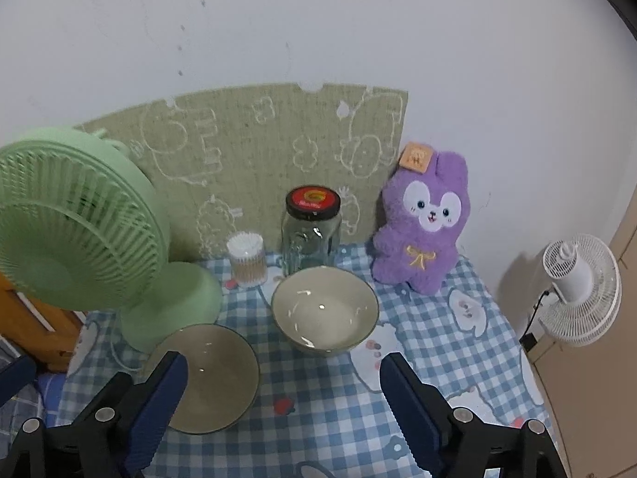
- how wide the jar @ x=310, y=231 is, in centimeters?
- about 7.7 cm
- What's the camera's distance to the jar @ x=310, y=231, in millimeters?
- about 352 mm
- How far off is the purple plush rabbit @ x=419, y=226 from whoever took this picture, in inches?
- about 14.1 in
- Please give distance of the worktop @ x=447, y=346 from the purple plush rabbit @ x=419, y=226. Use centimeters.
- about 17.5 cm
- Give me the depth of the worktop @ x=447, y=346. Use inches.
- about 13.7 in
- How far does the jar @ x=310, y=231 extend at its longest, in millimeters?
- about 111 mm
